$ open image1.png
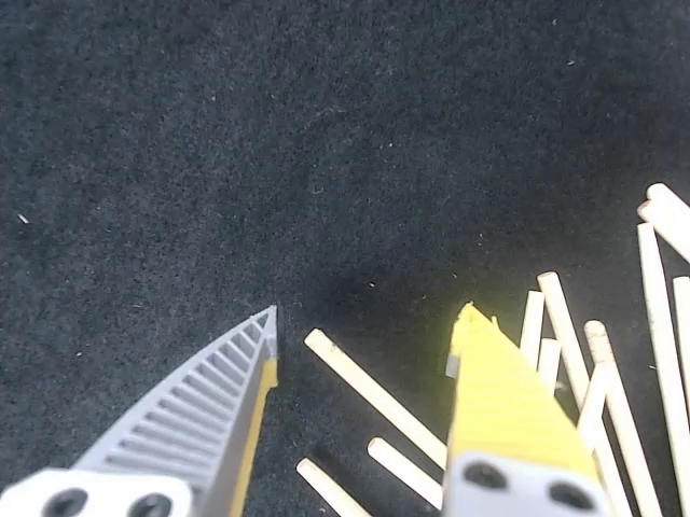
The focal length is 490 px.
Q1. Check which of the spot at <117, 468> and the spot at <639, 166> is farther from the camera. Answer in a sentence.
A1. Comparing the spot at <639, 166> and the spot at <117, 468>, the more distant object is the spot at <639, 166>.

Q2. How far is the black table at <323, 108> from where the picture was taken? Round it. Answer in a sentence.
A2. The range from the camera to the black table at <323, 108> is 0.14 m.

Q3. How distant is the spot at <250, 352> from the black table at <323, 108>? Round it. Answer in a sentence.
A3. As the crow flies, the black table at <323, 108> to the spot at <250, 352> is 0.07 m.

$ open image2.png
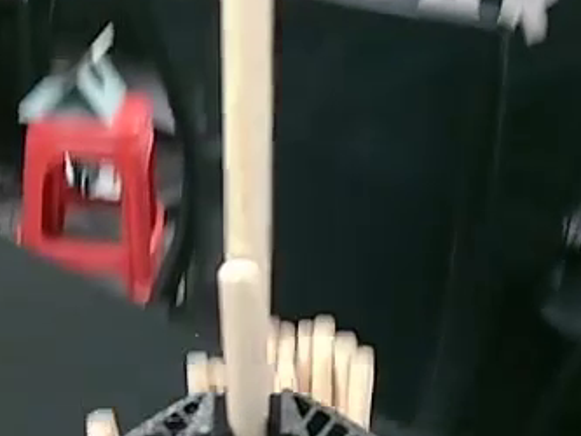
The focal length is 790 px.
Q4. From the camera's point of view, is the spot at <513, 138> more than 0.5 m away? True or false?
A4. true

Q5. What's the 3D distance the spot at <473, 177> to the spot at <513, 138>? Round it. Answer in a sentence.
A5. In the real scene, the spot at <473, 177> and the spot at <513, 138> are separated by 0.05 m, point to point.

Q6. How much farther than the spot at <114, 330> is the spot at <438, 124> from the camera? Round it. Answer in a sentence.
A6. The range offset of the spot at <438, 124> beyond the spot at <114, 330> is 0.12 m.

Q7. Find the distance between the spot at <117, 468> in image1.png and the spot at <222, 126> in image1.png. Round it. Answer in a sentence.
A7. A string stretched from the spot at <117, 468> in image1.png to the spot at <222, 126> in image1.png would measure 0.09 m.

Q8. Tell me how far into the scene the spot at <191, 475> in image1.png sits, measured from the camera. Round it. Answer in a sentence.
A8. Measured from the camera, the spot at <191, 475> in image1.png is 0.08 m away.

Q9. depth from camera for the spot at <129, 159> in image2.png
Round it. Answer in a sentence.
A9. The distance between the lens and the spot at <129, 159> in image2.png is 1.31 m.

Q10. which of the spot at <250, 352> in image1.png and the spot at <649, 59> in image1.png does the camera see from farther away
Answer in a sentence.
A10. Of the spot at <250, 352> in image1.png and the spot at <649, 59> in image1.png, the more remote from the camera is the spot at <649, 59> in image1.png.

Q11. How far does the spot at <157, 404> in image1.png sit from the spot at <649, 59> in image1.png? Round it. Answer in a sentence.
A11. Measured point to point, the spot at <649, 59> in image1.png and the spot at <157, 404> in image1.png are 0.16 m apart.

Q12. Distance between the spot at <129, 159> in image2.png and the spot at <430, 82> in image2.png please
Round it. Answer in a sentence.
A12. The real-world distance between the spot at <129, 159> in image2.png and the spot at <430, 82> in image2.png is approximately 0.81 m.

